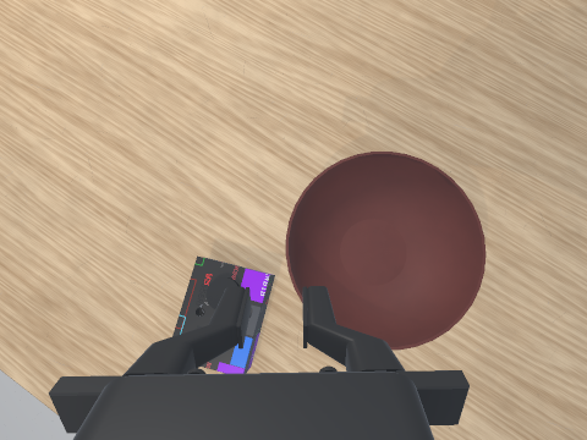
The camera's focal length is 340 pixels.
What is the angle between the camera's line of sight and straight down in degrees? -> roughly 11 degrees
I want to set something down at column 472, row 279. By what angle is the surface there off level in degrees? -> roughly 80 degrees
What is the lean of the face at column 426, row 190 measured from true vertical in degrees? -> roughly 28 degrees
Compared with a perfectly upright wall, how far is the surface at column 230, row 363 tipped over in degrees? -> roughly 90 degrees
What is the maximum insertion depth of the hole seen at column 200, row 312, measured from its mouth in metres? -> roughly 0.011 m
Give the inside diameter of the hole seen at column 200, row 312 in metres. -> roughly 0.010 m
